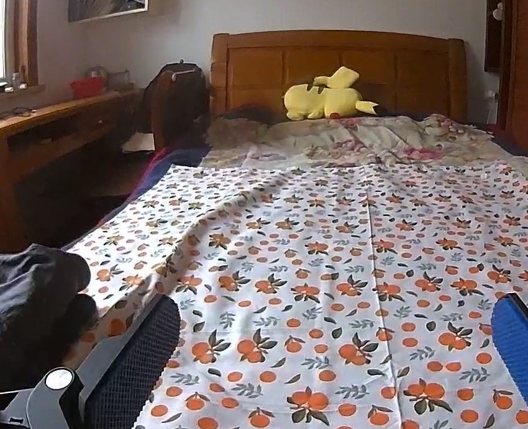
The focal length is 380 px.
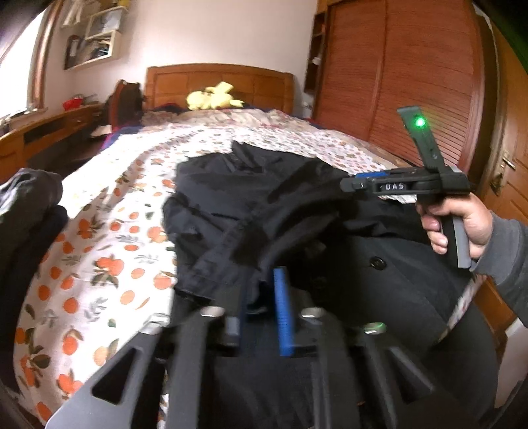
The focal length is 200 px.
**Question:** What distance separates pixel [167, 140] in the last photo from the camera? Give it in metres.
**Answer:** 0.65

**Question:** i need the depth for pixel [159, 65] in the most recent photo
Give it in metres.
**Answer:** 1.30

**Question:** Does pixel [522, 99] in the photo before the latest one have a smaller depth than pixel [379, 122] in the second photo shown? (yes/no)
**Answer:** No

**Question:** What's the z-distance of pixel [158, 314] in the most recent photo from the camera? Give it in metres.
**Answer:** 0.15

